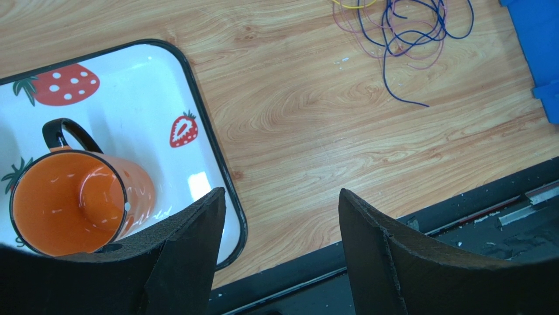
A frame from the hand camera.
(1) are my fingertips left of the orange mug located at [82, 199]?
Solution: no
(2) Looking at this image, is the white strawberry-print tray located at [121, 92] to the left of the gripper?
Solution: yes
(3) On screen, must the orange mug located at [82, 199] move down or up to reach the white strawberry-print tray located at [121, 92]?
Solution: up
